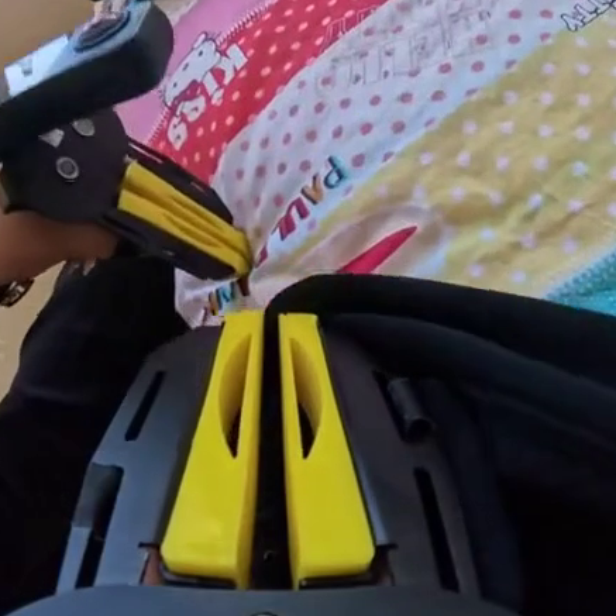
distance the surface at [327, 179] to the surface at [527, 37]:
0.15 m
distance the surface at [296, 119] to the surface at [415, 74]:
0.08 m
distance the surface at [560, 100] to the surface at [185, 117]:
0.29 m
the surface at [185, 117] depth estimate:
0.32 m
